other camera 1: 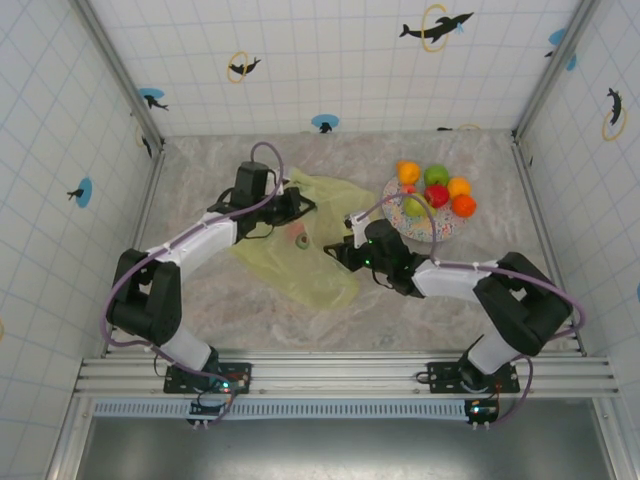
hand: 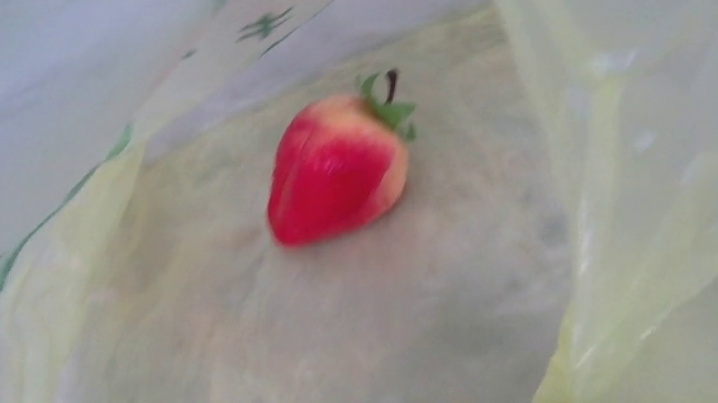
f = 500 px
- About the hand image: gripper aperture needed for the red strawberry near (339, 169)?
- 5.9 centimetres
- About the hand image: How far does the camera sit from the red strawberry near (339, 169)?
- 20.5 centimetres
